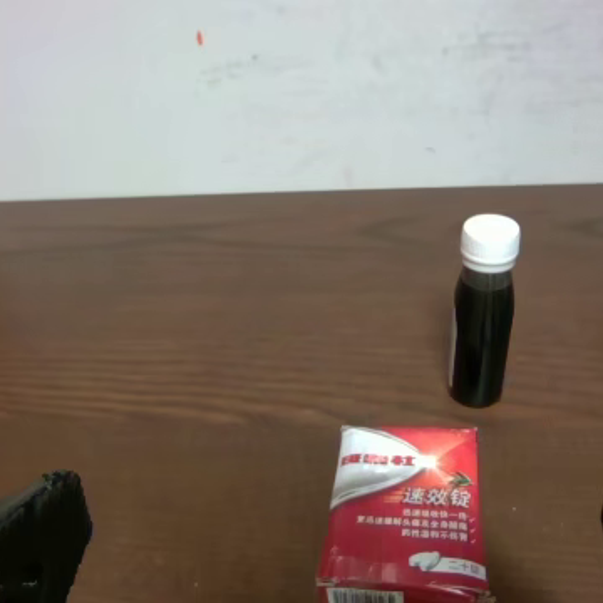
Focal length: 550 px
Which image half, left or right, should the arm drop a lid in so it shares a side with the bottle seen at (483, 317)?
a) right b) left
a
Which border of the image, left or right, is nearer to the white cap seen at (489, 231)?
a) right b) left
a
